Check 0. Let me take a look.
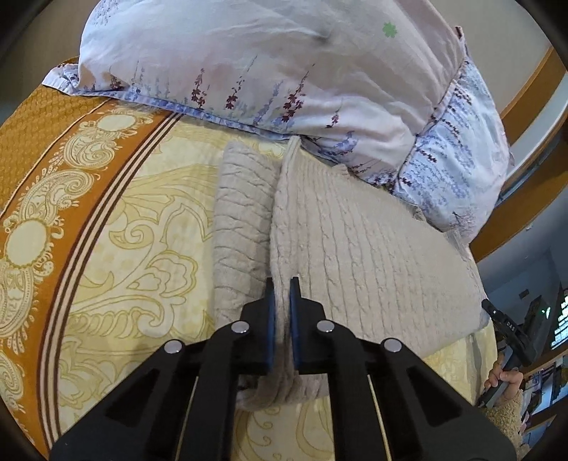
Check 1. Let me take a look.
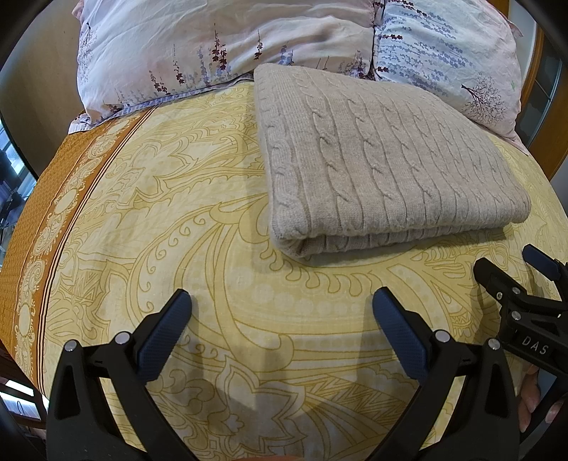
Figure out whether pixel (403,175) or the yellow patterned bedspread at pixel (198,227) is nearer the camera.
pixel (403,175)
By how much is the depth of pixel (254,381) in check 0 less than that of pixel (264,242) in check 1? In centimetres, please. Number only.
4.3
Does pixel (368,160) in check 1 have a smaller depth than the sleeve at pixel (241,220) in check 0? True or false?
True.
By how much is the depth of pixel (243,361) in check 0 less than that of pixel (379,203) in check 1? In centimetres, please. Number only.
3.7
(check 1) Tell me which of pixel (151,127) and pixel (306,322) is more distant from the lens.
pixel (151,127)
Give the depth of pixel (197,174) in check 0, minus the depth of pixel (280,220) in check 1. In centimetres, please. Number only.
8.0
